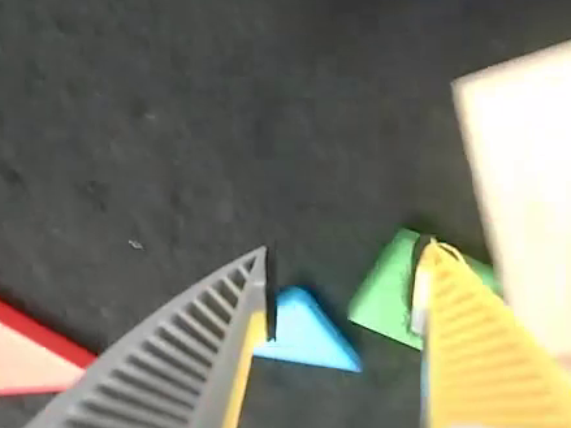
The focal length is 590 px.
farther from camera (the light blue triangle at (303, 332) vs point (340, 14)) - the light blue triangle at (303, 332)
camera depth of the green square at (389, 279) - 18.4 cm
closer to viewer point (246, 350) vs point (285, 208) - point (246, 350)
